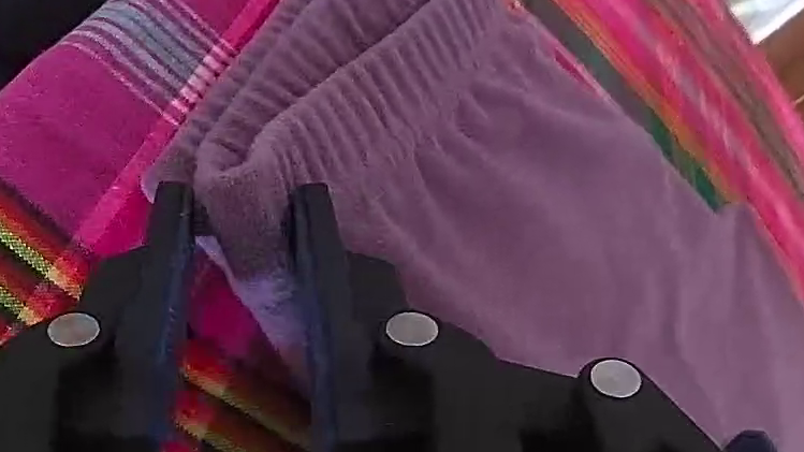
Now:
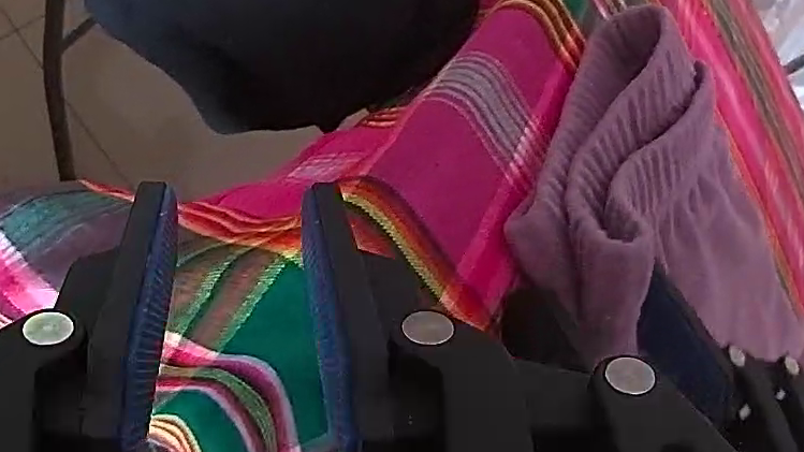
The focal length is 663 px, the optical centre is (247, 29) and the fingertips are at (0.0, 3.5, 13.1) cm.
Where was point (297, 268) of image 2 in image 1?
out of view
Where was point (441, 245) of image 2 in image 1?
[43, 210]
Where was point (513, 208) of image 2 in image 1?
[160, 152]
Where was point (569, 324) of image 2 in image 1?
[232, 280]
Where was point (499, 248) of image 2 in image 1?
[138, 203]
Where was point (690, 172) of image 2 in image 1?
[453, 73]
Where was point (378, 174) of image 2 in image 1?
out of view
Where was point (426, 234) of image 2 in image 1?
[18, 200]
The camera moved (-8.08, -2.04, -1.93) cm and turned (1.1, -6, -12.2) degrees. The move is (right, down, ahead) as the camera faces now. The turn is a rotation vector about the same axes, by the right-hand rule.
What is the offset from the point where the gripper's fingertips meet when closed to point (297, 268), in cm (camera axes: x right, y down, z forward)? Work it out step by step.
Same point in image 1: out of view, so can't triangulate
Estimated depth ≈ 12.9 cm
Right of the camera ≈ 1.0 cm
Down from the camera ≈ 4.9 cm
From the fingertips = (right, down, depth) - fingertips = (1.0, 4.9, 12.9) - (0.0, 3.5, 13.1) = (1.0, 1.4, -0.2) cm
Is that point where the fingertips would close? maybe
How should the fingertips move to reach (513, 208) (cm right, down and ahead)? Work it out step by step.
Same point in image 1: (160, 152)
Lens distortion: too large to triangulate
Estimated depth ≈ 17.0 cm
Right of the camera ≈ 7.4 cm
Down from the camera ≈ 5.0 cm
From the fingertips = (right, down, depth) - fingertips = (7.4, 5.0, 17.0) - (0.0, 3.5, 13.1) = (7.4, 1.5, 3.9) cm
Is that point where the fingertips would close? no
